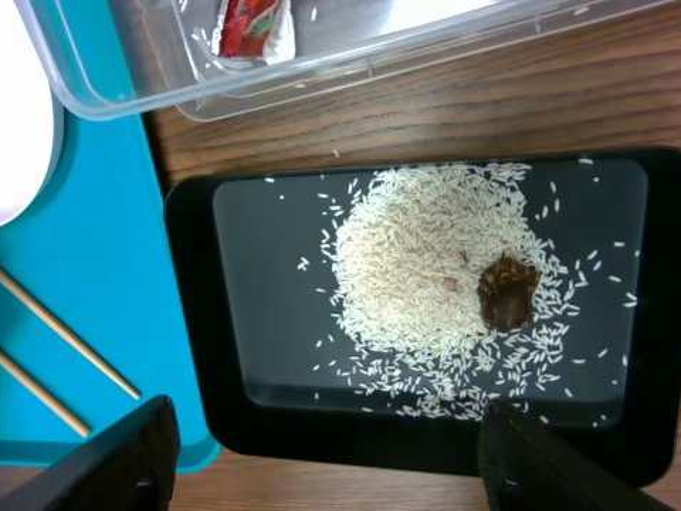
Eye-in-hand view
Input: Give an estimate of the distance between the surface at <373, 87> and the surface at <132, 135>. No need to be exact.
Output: about 16 cm
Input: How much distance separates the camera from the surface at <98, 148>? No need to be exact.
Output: about 30 cm
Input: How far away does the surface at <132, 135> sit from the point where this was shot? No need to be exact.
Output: about 29 cm
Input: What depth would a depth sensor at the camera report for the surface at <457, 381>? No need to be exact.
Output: about 30 cm
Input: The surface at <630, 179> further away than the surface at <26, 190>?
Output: no
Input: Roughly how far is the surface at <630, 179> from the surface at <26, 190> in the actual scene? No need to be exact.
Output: about 37 cm
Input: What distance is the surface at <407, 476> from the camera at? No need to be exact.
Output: about 33 cm
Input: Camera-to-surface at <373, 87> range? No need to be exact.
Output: about 25 cm
